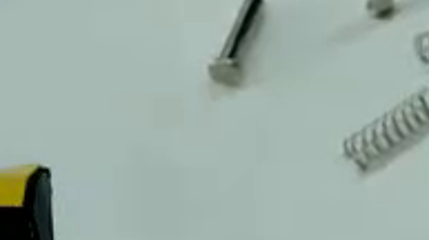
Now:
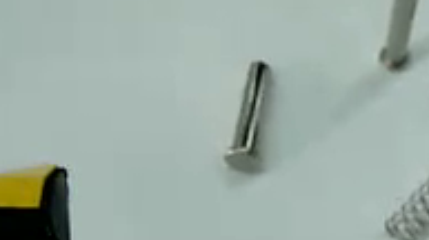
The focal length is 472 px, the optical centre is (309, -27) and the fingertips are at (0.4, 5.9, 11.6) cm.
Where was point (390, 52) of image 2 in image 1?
[376, 1]
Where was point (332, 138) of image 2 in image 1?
[312, 67]
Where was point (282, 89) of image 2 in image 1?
[273, 20]
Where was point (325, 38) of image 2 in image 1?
out of view
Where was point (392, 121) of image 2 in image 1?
[369, 59]
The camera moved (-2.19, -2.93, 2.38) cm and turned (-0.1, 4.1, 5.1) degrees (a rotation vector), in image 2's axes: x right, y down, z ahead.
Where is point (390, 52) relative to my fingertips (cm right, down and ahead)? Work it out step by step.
In image 1: (376, 1)
Lens distortion: small
Corrected for the turn = (376, 1) rotated by (0.1, -4.1, -5.1) degrees = (344, -5)
Shift in y = -5 - 52 = -57 px
Pixels from centre = -5 - (-27) = 22 px
Depth = (focal length * move down - pixels from centre * move ahead) / shift = (472 * (-2.93) - 22 * 2.38) / (-57) = (-1382.96 - 52.36) / (-57) = -1435.32 / (-57) = 25.2 cm
Right of the camera = (x - centre x) * depth / focal length = (390 - 309) * 25.2 / 472 = 4.3 cm
Down from the camera = (y - centre y) * depth / focal length = (52 - (-27)) * 25.2 / 472 = 4.2 cm
Offset = (right, down, depth) - fingertips = (4.3, 4.2, 25.2) - (0.4, 5.9, 11.6) = (3.9, -1.7, 13.6) cm
Between the fingers? no
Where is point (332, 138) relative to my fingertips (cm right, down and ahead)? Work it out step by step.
In image 1: (312, 67)
Lens distortion: too large to triangulate
Estimated depth ≈ 21.1 cm
Right of the camera ≈ 1.0 cm
Down from the camera ≈ 7.8 cm
Offset = (right, down, depth) - fingertips = (1.0, 7.8, 21.1) - (0.4, 5.9, 11.6) = (0.6, 1.9, 9.5) cm
Between the fingers? no
